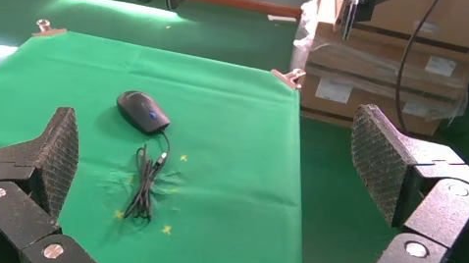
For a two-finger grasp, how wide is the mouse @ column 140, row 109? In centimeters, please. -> 5.9
